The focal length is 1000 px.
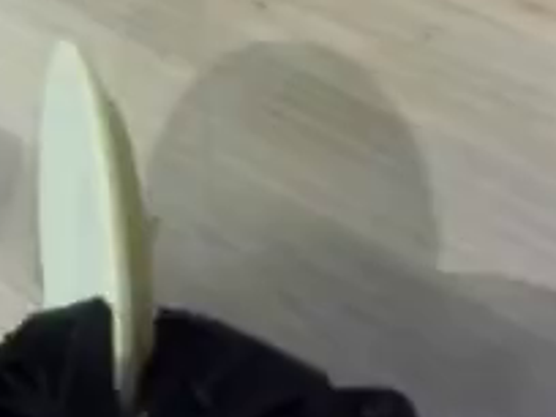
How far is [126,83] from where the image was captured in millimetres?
314

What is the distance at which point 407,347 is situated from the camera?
26.9cm

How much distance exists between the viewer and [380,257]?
0.272 metres

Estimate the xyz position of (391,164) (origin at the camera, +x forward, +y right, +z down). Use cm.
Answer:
(26.9, 2.9, -1.1)

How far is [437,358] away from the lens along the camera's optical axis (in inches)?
10.41

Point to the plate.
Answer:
(96, 230)

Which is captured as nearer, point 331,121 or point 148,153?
point 331,121

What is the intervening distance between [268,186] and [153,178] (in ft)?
0.137

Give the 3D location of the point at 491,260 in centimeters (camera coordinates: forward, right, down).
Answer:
(25.6, 5.2, 1.3)

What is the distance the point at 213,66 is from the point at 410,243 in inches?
3.11

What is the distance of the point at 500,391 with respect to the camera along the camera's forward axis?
257mm

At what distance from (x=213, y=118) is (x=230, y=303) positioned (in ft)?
0.181

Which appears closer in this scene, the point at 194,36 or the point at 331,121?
the point at 331,121

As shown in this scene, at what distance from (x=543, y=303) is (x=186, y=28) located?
0.423 ft

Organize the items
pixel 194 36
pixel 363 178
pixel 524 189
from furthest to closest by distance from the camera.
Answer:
pixel 194 36 → pixel 363 178 → pixel 524 189

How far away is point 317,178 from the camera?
11.02 inches

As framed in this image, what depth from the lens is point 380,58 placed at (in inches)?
10.60

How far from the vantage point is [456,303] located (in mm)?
261
